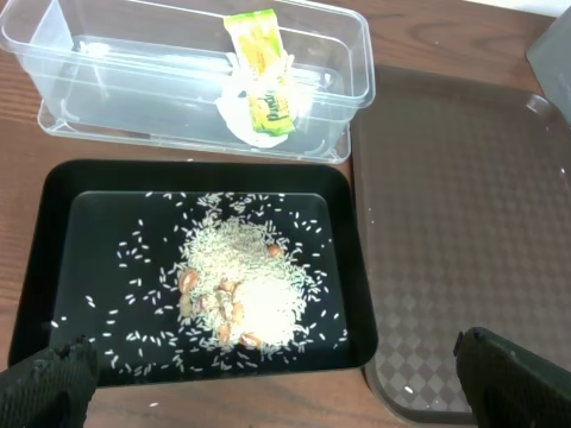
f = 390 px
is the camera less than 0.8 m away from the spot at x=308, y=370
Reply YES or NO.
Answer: YES
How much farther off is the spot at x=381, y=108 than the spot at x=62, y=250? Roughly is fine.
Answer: 0.15 m
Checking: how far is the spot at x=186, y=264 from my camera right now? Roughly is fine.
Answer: 0.35 m
